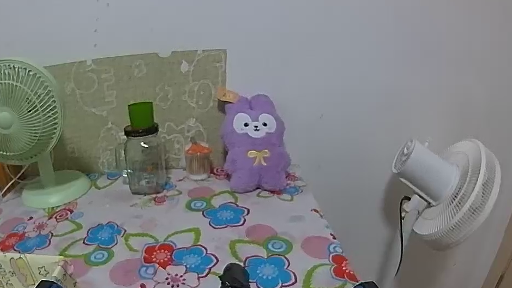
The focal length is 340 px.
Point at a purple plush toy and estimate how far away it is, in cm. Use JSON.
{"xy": [257, 160], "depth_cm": 67.4}
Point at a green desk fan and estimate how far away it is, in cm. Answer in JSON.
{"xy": [14, 113], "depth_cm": 53.7}
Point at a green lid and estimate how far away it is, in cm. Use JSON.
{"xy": [139, 110], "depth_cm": 64.5}
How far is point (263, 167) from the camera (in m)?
0.675
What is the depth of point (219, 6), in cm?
67.5
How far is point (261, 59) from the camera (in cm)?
72.6
